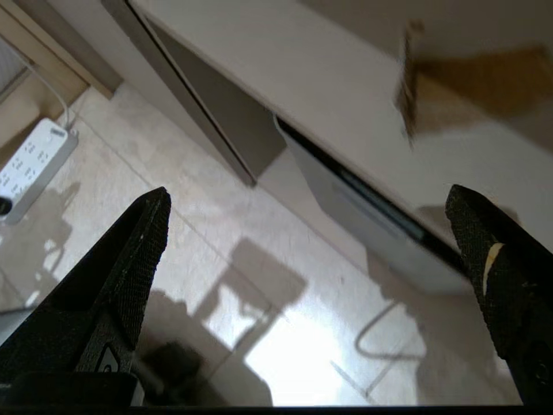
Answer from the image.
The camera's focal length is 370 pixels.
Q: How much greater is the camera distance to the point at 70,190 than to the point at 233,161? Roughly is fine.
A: 8 inches.
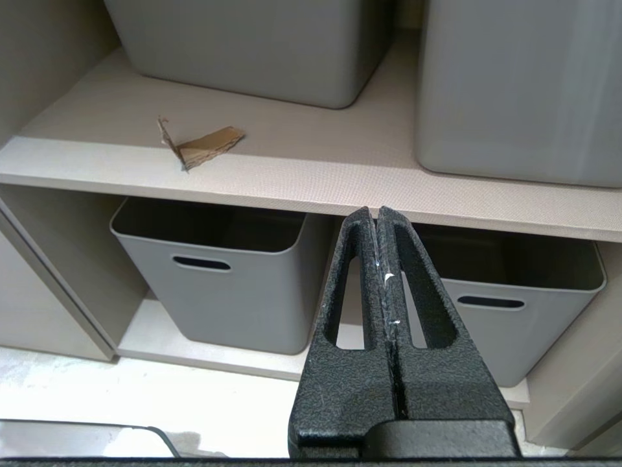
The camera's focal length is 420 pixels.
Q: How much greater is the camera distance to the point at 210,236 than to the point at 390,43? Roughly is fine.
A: 6 inches.
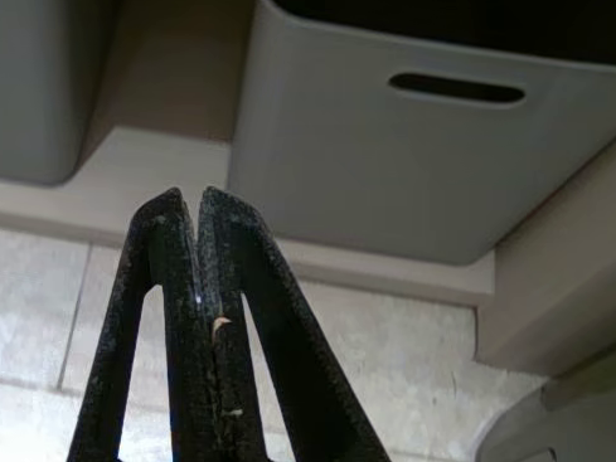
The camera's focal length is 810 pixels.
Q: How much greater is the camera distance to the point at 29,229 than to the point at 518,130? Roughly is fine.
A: 7 inches.
